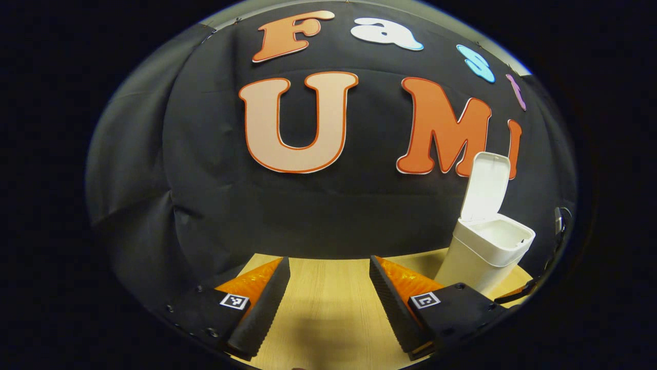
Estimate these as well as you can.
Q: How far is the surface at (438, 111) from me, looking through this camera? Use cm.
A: Approximately 33.4 cm
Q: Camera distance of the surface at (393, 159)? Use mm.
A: Approximately 418 mm
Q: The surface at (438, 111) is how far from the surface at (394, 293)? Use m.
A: Approximately 0.485 m
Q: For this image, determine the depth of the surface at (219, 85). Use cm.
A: Approximately 32.5 cm
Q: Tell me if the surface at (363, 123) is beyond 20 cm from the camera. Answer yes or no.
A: Yes
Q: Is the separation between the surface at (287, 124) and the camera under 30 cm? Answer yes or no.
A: No
